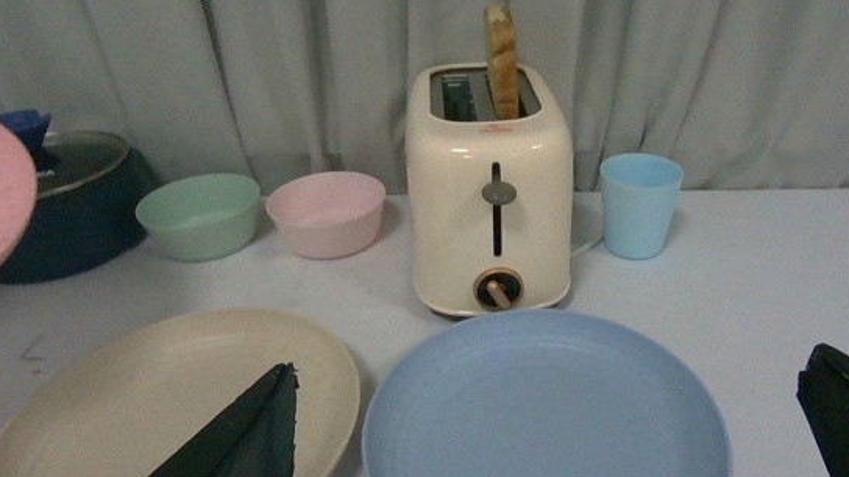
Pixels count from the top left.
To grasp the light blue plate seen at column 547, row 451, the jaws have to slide right.
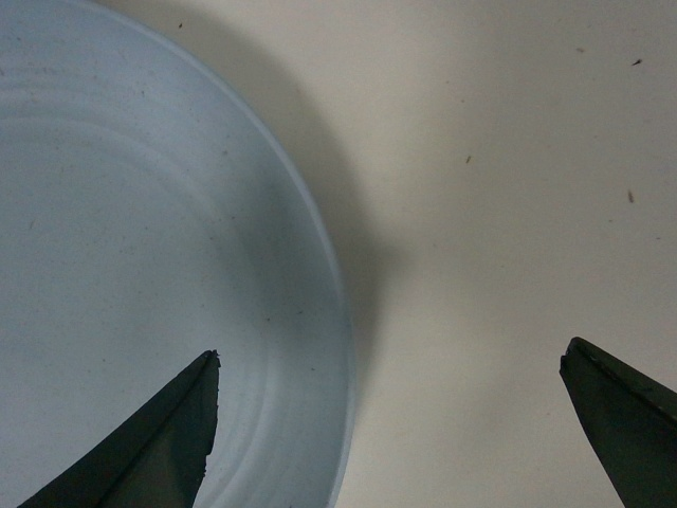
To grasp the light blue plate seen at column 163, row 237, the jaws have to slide left.
